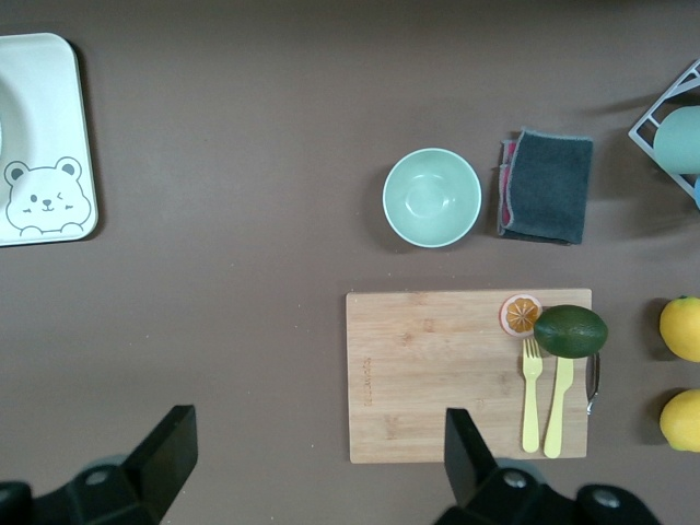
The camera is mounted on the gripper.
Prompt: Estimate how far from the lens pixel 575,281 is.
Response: Pixel 575,281 lies at roughly 22.5 in from the camera.

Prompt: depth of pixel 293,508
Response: Pixel 293,508 sits 23.8 in from the camera.

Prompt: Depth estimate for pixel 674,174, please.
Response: Pixel 674,174 appears at a camera distance of 21.6 in.

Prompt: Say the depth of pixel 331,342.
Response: Pixel 331,342 appears at a camera distance of 23.0 in.

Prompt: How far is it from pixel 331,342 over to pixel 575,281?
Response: The distance separating pixel 331,342 and pixel 575,281 is roughly 13.5 in.

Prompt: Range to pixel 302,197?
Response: Pixel 302,197 is at a depth of 22.4 in.

